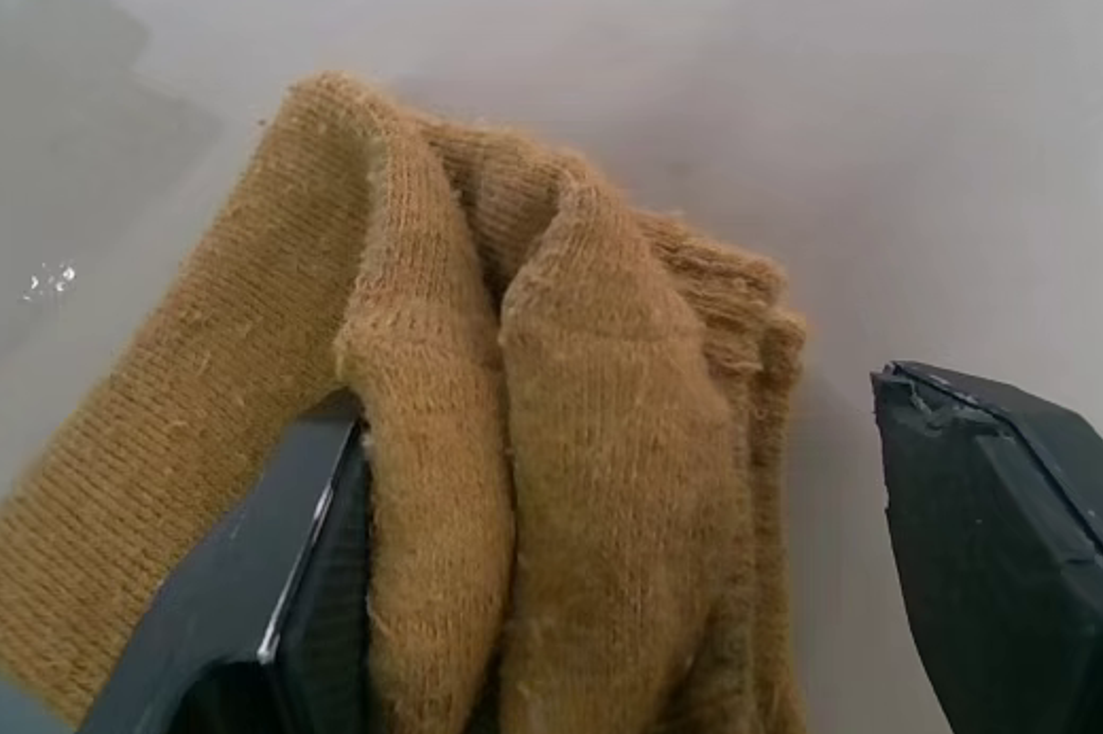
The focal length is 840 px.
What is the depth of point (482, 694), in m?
0.077
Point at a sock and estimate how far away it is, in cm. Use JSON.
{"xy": [522, 501], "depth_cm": 7.9}
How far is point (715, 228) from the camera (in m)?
0.117
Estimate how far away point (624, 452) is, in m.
0.077
